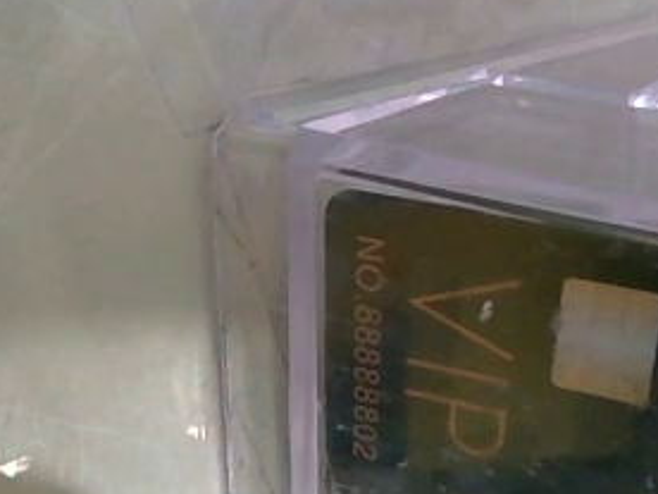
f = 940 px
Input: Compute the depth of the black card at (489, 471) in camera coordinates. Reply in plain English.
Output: 8.8cm or so.
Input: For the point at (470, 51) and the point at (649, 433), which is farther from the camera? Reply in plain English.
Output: That would be the point at (470, 51).
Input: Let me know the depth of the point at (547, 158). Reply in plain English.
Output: 8.8cm, roughly.
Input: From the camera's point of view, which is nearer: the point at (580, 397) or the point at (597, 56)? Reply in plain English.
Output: The point at (580, 397) is the nearer one.
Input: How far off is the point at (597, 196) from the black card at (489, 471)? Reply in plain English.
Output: Estimated: 2.8cm.
